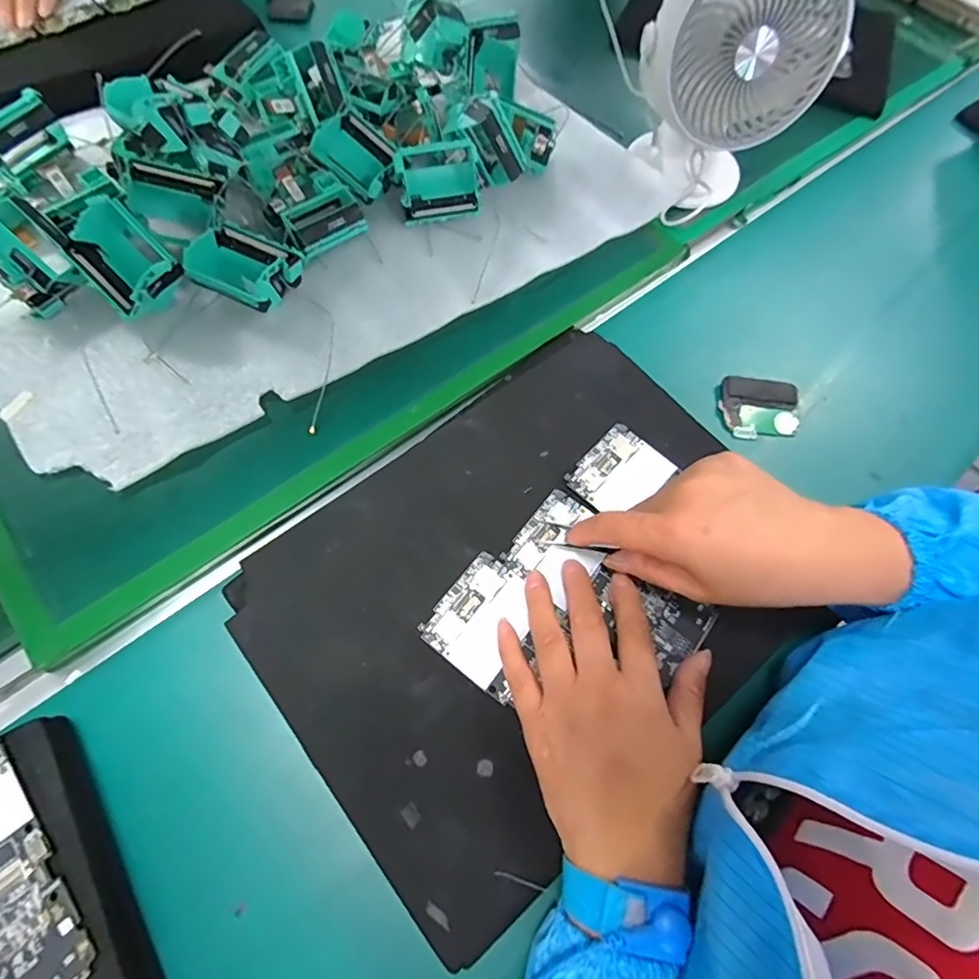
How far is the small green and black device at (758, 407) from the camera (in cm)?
45.3
